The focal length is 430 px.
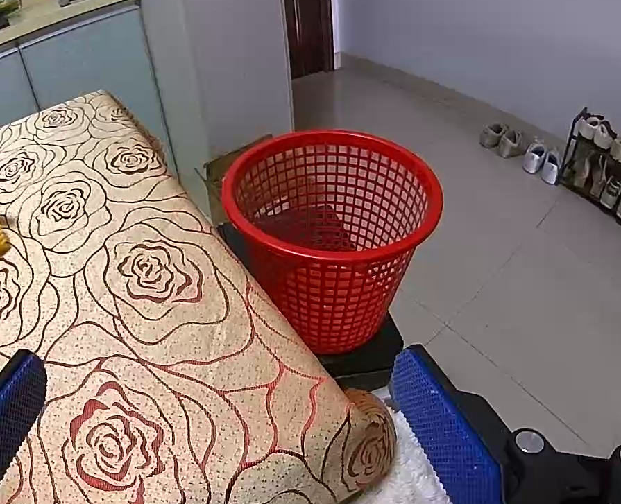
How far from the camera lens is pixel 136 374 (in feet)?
0.779

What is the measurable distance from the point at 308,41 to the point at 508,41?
1.156m

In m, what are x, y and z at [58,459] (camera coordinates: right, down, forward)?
(-0.135, 0.121, 0.190)

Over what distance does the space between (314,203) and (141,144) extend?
21.5 centimetres

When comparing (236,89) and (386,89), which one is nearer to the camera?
(236,89)

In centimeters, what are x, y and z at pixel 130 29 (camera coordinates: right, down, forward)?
(-50.3, -66.0, 105.0)

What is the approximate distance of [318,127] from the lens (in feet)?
6.150

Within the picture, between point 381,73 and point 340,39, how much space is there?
0.362 metres

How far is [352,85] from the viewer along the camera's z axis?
224.2 centimetres

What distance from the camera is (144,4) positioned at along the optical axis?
1009 millimetres

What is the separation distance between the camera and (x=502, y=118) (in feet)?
6.061

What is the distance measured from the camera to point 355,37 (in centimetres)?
229.2

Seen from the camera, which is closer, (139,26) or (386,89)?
(139,26)

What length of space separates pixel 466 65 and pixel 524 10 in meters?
0.450

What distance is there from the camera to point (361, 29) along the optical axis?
7.299 feet

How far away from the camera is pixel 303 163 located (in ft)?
1.563

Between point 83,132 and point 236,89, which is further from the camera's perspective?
point 236,89

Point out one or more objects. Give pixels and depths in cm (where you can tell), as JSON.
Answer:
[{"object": "red mesh basket", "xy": [330, 234]}, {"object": "tiled floor", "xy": [500, 231], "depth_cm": 135.6}]
